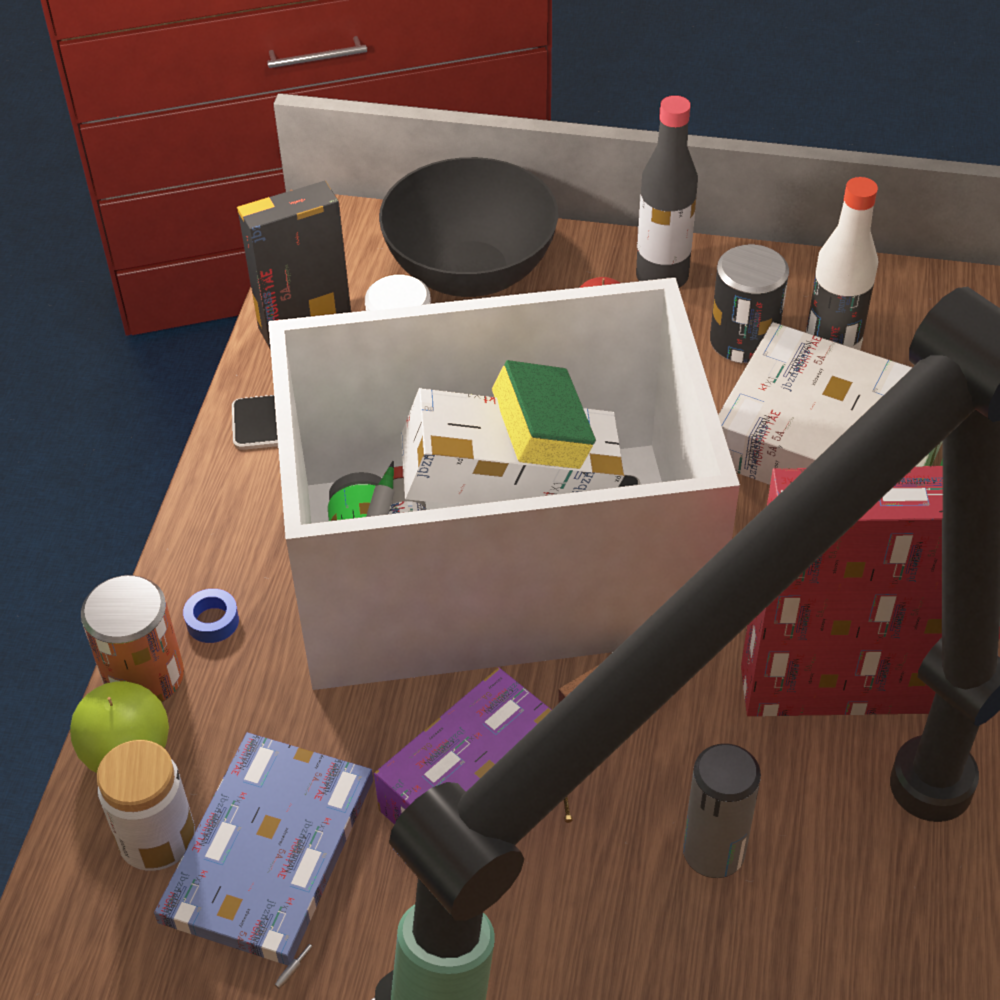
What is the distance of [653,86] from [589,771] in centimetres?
260.7

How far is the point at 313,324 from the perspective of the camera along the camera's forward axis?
1.548 m

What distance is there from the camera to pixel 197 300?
9.505 ft

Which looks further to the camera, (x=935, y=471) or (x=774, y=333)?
(x=774, y=333)

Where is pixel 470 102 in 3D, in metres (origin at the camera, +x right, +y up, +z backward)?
(-0.048, 0.644, -2.735)

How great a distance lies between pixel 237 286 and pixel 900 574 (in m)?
1.767

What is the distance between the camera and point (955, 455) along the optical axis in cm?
103.3

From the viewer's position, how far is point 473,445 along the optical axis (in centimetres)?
150.0

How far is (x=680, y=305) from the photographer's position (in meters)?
1.557

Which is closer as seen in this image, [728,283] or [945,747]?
[945,747]

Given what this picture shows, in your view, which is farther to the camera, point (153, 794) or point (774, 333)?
point (774, 333)

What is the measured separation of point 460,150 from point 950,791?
3.053 feet

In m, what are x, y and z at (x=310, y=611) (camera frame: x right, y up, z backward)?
(-0.164, -0.097, -1.462)

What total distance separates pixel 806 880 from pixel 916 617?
23.9 cm

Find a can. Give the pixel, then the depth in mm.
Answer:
(721,810), 1333 mm

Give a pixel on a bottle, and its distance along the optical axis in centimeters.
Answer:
[668, 200], 179.3 centimeters

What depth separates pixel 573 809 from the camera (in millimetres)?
1466

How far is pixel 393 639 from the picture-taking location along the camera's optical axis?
1.510 metres

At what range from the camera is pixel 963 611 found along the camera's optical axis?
1.205 m
